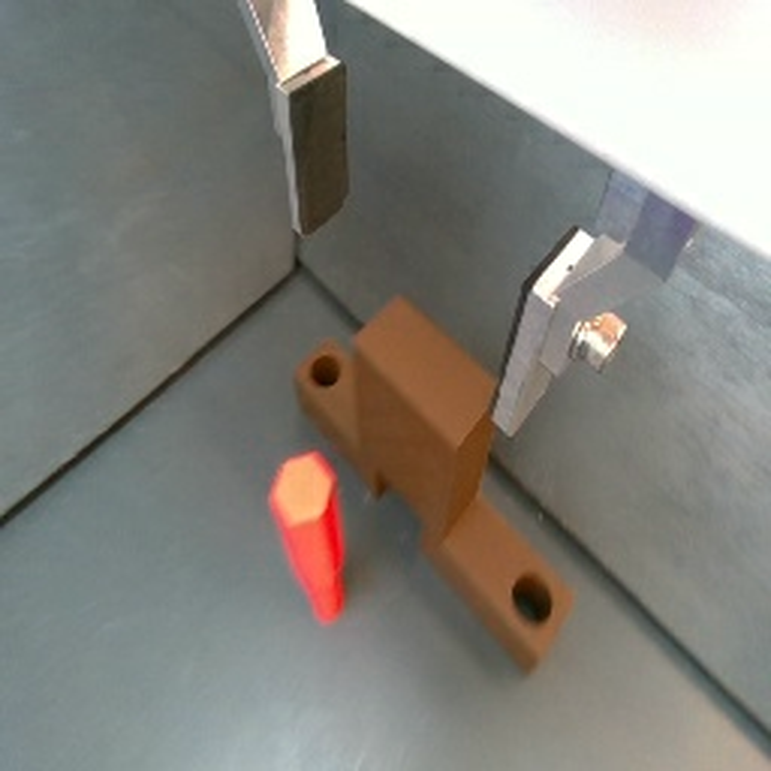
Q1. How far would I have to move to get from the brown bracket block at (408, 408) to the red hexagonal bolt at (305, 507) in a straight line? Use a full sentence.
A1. From the brown bracket block at (408, 408) to the red hexagonal bolt at (305, 507) it is 5.3 cm.

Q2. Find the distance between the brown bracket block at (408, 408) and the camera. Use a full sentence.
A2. Relative to the camera, the brown bracket block at (408, 408) sits at a depth of 19.7 cm.

